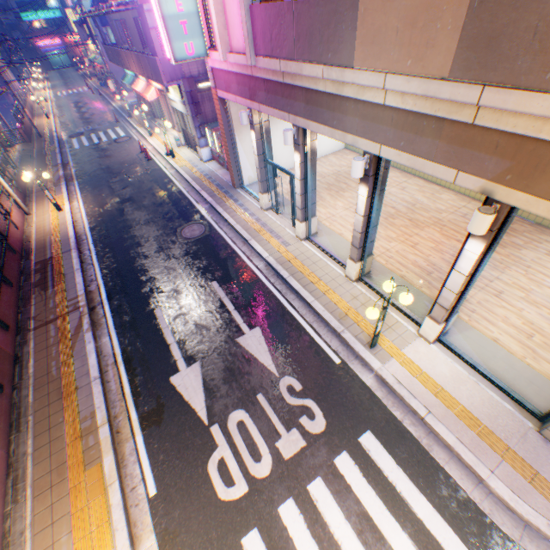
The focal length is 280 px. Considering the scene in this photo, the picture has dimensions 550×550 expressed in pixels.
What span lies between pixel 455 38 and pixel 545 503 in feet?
26.2

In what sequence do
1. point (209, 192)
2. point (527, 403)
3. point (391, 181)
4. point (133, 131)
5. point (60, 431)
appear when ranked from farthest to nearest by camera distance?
point (133, 131), point (209, 192), point (391, 181), point (60, 431), point (527, 403)

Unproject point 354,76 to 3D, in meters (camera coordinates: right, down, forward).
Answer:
(1.60, -4.02, 5.55)

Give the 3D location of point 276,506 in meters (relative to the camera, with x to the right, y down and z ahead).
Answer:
(0.03, 4.64, 5.50)

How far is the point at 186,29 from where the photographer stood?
30.1 ft

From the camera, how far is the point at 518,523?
16.4 feet

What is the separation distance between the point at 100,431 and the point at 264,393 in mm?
4024

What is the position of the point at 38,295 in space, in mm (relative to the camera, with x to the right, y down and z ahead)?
(-8798, 750, 10219)

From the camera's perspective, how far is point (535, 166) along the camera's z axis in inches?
156

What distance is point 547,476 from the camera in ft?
17.3

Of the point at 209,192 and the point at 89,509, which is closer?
the point at 89,509

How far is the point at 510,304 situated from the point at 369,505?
22.3 ft

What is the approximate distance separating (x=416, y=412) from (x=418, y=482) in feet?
4.38

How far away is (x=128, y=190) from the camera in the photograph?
639 inches

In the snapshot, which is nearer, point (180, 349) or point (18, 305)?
point (180, 349)

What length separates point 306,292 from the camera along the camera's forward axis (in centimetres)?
911

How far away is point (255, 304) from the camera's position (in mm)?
9227

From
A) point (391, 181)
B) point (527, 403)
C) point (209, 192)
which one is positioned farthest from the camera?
point (209, 192)

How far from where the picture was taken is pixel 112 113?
29875 mm

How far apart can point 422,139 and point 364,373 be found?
5.54 meters

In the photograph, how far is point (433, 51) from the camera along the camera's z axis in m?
4.21

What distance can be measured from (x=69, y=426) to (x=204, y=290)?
16.8ft
